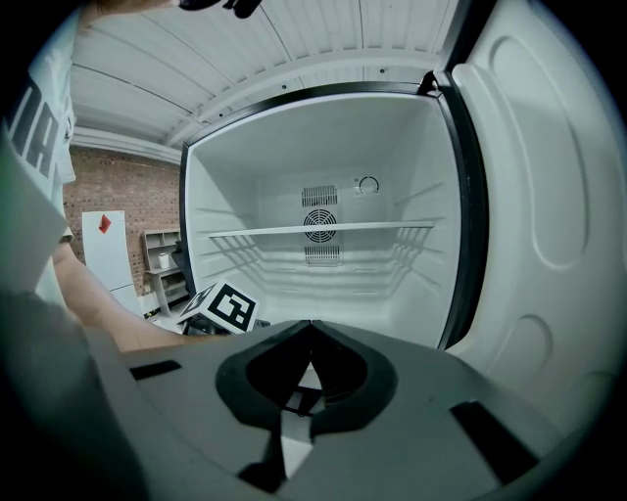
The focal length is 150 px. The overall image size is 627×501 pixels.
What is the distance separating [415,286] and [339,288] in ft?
0.65

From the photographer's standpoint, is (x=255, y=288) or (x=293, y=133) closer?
(x=293, y=133)

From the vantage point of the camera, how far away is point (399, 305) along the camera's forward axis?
282 millimetres

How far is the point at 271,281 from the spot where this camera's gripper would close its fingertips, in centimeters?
32.3

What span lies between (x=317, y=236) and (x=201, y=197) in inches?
10.37

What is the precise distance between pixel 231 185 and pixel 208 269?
184 mm

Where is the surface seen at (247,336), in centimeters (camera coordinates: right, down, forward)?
(-3.9, 5.4, 7.8)

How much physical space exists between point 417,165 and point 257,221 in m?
0.38

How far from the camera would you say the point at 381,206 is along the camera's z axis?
0.33 m

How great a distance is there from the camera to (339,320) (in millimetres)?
367

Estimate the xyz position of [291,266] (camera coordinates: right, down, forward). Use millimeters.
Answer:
(-54, 52, 393)

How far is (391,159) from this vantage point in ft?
0.82

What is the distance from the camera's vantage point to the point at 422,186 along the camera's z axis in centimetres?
17.5

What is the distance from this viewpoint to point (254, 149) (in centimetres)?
21.8

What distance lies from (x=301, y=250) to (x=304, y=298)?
13.6cm

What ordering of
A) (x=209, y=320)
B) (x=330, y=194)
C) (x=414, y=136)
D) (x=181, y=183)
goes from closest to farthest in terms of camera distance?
(x=209, y=320)
(x=414, y=136)
(x=181, y=183)
(x=330, y=194)

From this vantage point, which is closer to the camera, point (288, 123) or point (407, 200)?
point (288, 123)

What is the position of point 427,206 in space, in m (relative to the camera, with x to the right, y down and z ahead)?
(0.163, -0.057, 0.171)

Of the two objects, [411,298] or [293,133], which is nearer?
[293,133]

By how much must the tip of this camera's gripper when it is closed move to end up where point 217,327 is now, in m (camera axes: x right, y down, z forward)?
(-0.098, 0.036, 0.030)

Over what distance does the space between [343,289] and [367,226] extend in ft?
0.77

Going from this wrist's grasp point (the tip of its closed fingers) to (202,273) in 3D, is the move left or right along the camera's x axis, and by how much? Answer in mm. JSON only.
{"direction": "left", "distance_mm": 186}

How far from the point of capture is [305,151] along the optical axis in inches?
9.51

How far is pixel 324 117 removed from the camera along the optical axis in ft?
0.52

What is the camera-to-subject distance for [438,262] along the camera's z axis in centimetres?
15.4

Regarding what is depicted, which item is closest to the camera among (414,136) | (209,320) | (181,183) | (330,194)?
(209,320)

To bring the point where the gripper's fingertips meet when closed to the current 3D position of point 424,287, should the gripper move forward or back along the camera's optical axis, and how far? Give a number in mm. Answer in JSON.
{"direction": "forward", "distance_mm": 79}
